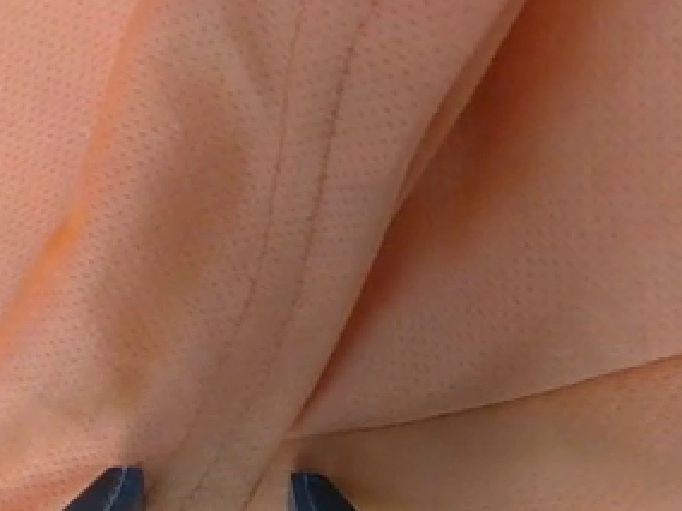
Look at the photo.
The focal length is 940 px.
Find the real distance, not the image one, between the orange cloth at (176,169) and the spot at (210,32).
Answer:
1.8 centimeters.
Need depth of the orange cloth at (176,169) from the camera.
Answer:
12.4 centimeters.
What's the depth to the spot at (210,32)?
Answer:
11.7 centimeters.
